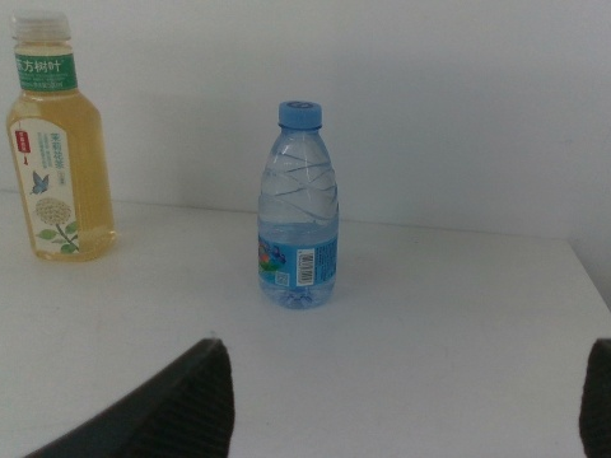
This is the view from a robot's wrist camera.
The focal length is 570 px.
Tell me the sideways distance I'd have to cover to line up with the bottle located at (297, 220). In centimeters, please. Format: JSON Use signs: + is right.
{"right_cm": -7.1}

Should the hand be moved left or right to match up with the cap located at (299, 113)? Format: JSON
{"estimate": "left"}

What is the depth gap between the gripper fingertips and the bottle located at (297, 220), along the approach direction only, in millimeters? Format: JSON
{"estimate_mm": 321}

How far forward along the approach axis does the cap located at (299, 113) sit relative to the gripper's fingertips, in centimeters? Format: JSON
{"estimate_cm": 32.5}

